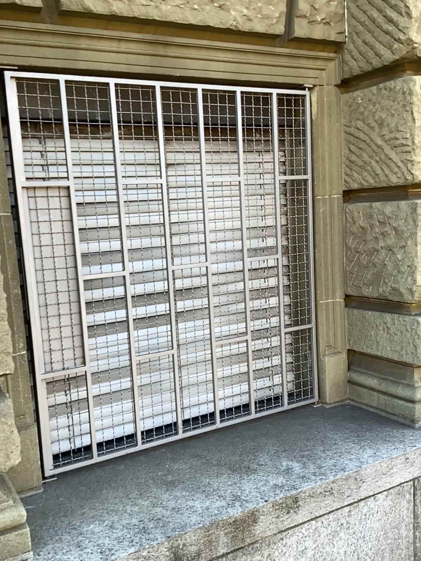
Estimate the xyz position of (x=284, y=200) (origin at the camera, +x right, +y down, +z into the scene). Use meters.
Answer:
(0.36, -0.39, 2.85)

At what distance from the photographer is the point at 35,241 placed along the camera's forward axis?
6.98 feet

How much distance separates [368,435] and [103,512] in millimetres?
1166

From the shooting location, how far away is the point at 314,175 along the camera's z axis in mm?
2814

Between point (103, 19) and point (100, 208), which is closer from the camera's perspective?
point (103, 19)

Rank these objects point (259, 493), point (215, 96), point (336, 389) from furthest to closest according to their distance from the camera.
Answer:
point (336, 389) → point (215, 96) → point (259, 493)

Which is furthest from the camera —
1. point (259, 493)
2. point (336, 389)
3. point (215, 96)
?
point (336, 389)

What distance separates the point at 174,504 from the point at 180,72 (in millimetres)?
1666

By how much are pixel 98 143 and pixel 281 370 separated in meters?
1.43

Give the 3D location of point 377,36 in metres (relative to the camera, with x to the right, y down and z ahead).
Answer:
(0.71, -1.04, 2.48)

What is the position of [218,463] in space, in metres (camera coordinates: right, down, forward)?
(0.03, 0.72, 2.28)

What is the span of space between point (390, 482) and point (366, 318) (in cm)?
77

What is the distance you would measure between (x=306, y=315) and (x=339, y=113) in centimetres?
100

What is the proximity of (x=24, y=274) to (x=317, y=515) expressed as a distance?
139cm

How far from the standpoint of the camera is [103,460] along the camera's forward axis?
2.33m

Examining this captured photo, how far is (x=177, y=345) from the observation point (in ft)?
8.47

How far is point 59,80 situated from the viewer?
2150 millimetres

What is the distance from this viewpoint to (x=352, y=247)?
2.74 metres

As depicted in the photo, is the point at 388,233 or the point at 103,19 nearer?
the point at 103,19

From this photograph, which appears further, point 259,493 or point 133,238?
point 133,238

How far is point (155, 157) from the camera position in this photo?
252 cm

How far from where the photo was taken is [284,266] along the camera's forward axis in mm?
2899

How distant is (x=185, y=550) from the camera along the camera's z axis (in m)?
1.84
